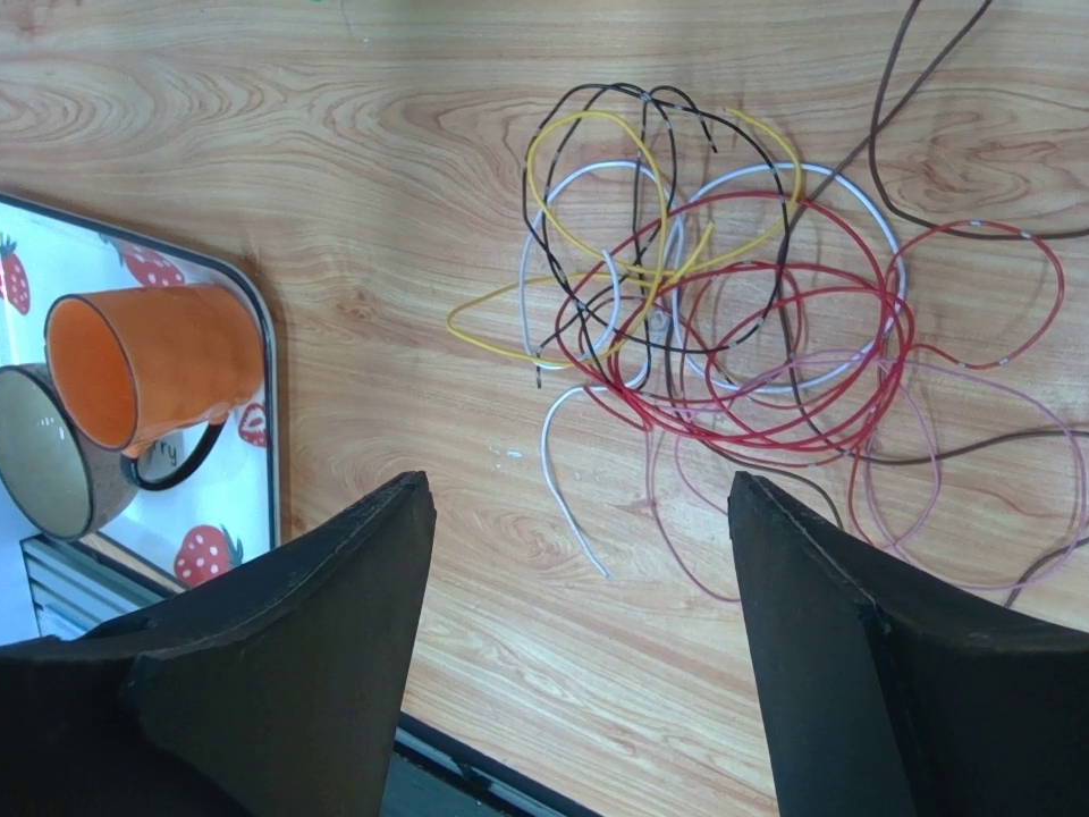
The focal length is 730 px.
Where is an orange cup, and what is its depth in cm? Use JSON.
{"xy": [154, 350], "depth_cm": 39.5}
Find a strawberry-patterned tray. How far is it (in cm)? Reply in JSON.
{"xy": [49, 253], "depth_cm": 55.1}
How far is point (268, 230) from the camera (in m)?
0.432
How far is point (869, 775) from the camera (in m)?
0.076
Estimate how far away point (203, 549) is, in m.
0.555
